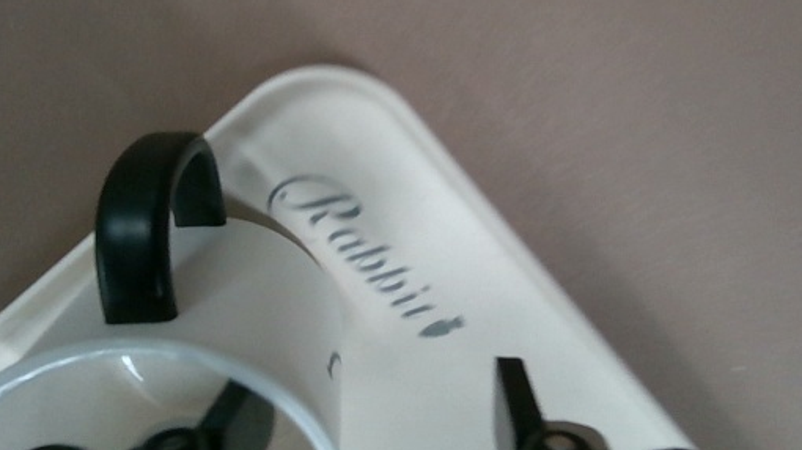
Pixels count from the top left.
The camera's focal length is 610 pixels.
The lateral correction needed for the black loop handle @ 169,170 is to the left.
